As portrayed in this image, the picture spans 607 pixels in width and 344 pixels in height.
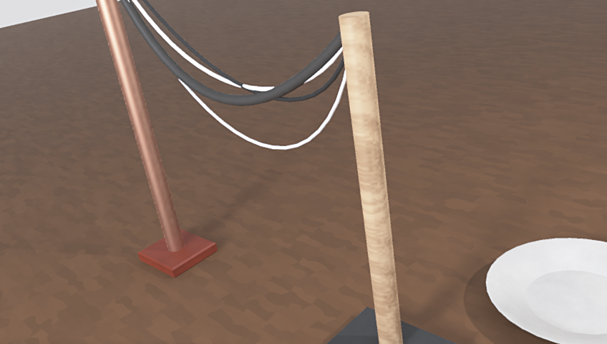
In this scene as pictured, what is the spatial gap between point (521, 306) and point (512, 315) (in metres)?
0.031

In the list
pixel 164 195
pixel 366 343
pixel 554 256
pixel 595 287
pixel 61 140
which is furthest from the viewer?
pixel 61 140

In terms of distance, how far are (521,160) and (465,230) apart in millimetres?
223

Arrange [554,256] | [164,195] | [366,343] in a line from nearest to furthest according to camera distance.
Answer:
[366,343] → [554,256] → [164,195]

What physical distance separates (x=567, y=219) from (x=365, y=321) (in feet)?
1.029

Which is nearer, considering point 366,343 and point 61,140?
point 366,343

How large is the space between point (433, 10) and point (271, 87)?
174.8 cm

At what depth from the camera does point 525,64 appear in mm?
1325

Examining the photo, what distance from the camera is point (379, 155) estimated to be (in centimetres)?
45.3

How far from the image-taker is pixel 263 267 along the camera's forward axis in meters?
0.720

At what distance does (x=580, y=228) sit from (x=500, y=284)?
17.0 cm

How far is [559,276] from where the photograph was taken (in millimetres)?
610

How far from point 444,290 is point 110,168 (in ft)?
2.435

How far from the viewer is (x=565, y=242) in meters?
0.639

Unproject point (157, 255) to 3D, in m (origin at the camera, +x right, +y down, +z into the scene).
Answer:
(-0.193, 0.110, 0.758)

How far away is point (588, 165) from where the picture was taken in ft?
2.735

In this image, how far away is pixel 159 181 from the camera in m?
0.719

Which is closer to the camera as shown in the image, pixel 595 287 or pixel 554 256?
pixel 595 287

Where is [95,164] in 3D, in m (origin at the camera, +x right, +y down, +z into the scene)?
(-0.419, -0.015, 1.156)

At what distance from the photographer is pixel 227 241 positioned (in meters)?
0.792

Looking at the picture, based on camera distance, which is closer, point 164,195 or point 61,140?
point 164,195

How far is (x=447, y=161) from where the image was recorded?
3.013 feet

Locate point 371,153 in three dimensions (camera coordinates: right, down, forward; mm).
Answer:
(53, -15, 449)
